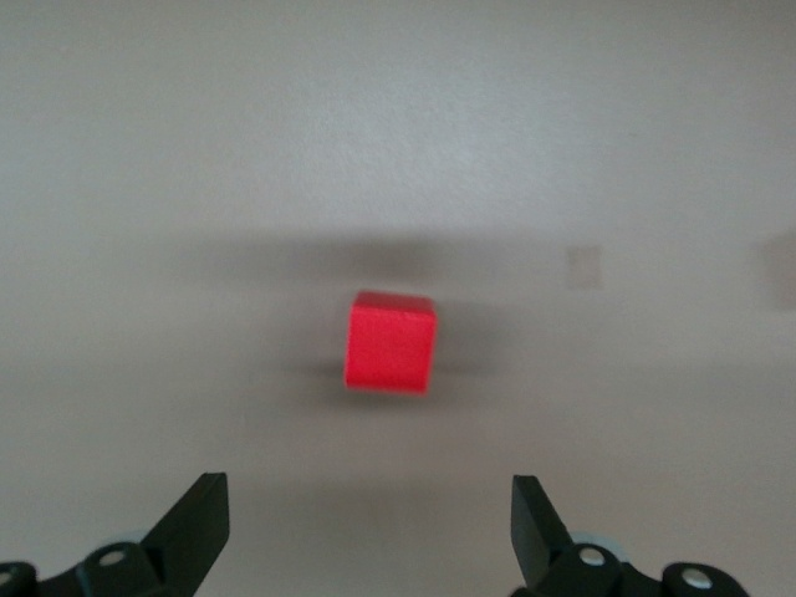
Q1. From the gripper's perspective, how far above or below its aim is the red block? Reply in plain English.
A1. Roughly 4.0 centimetres up.

Q2. How far should you strafe to line up with the red block? Reply in plain English.
A2. 0.4 centimetres to the right, roughly.

Q3. How much approach distance remains between the fingertips and the red block? Reply in plain English.
A3. 11.3 centimetres forward.

